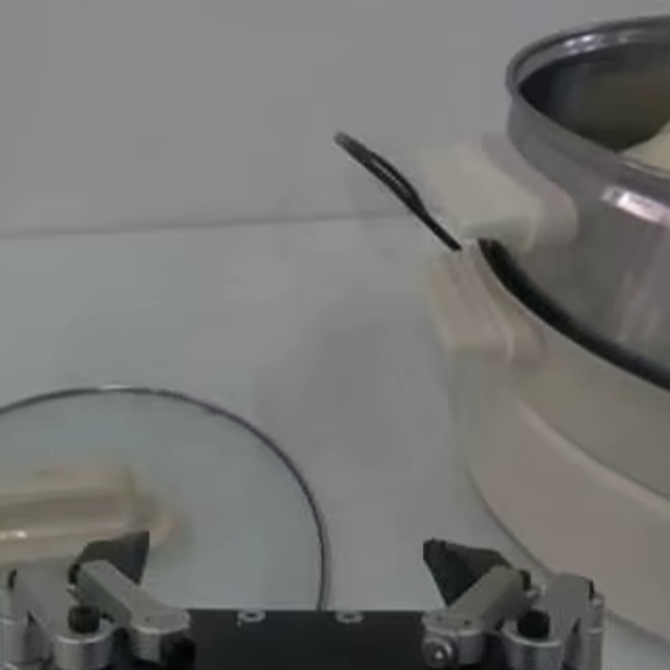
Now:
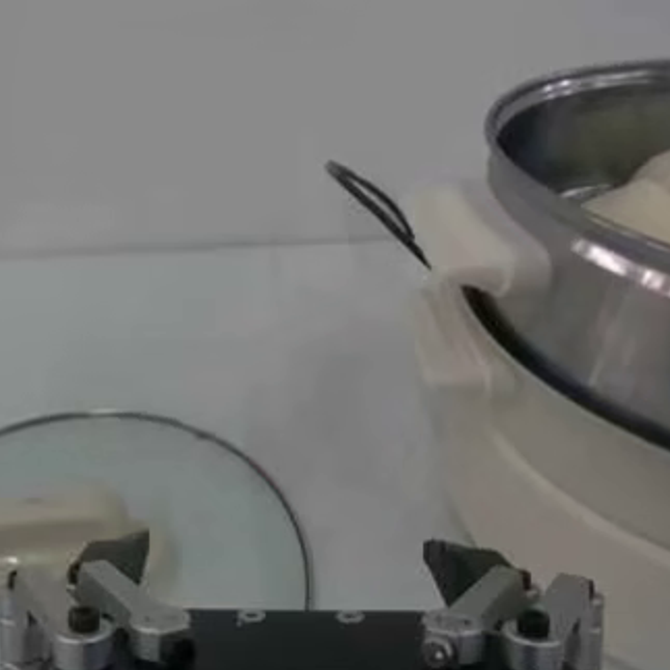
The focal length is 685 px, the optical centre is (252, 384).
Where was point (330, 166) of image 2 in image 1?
[339, 138]
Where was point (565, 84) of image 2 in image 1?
[587, 39]
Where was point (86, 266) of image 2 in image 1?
[91, 244]
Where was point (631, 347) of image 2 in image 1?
[664, 298]
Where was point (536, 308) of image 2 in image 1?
[563, 262]
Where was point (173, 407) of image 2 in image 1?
[182, 383]
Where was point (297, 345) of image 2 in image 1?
[307, 320]
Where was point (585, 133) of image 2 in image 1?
[606, 92]
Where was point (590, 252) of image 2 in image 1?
[620, 199]
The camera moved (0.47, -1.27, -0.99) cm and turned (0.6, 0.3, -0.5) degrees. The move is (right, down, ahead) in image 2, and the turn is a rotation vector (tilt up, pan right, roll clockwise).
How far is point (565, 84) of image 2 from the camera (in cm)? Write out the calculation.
Match in image 1: (587, 39)
Lens distortion: small
With the camera's turn undone = (587, 39) rotated by (-0.6, -0.3, 0.5) degrees = (584, 52)
Disparity in y = 52 - 84 = -32 px
Pixels from centre = 52 - 384 = -332 px
Depth = (focal length * move down - pixels from centre * move ahead) / disparity = (685 * (-1.27) - (-332) * (-0.99)) / (-32) = (-869.95 - 328.68) / (-32) = -1198.63 / (-32) = 37.5 cm
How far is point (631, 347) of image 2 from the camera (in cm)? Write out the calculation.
Match in image 1: (664, 298)
Lens distortion: small
With the camera's turn undone = (664, 298) rotated by (-0.6, -0.3, 0.5) degrees = (659, 309)
Disparity in y = 309 - 347 = -38 px
Pixels from centre = 309 - 384 = -75 px
Depth = (focal length * move down - pixels from centre * move ahead) / disparity = (685 * (-1.27) - (-75) * (-0.99)) / (-38) = (-869.95 - 74.25) / (-38) = -944.2 / (-38) = 24.8 cm
